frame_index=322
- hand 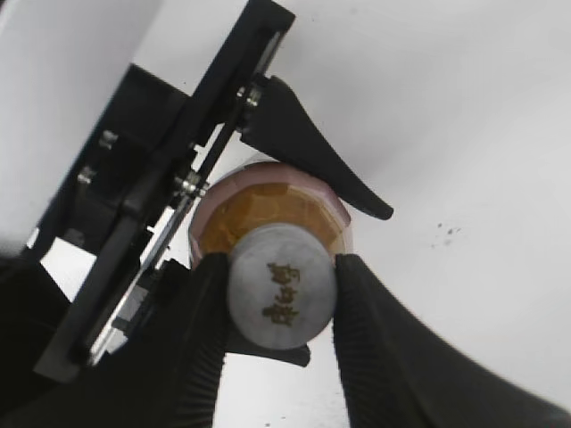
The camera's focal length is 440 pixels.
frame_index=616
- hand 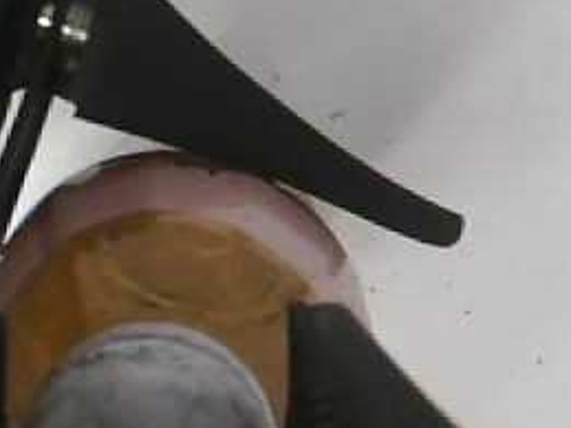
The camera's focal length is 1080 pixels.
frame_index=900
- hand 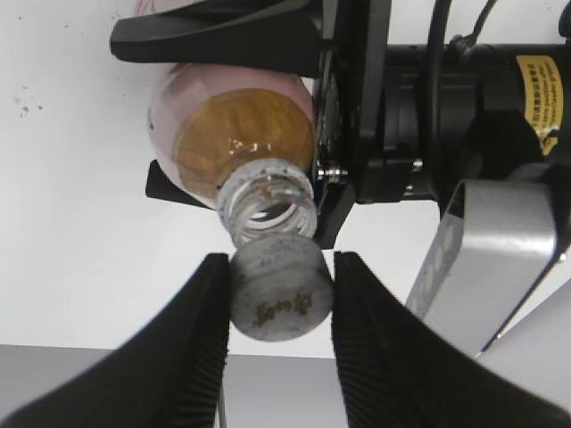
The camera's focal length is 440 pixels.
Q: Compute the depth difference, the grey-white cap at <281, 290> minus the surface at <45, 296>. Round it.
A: -30 centimeters
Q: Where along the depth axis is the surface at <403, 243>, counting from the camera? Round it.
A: 47 centimeters
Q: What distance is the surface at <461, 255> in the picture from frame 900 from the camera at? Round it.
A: 11 centimeters
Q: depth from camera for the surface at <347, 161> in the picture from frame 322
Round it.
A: 32 centimeters
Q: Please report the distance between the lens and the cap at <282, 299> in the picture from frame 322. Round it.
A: 10 centimeters
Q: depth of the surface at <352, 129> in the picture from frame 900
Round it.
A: 16 centimeters
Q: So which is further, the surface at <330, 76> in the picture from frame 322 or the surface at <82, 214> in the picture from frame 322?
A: the surface at <330, 76> in the picture from frame 322
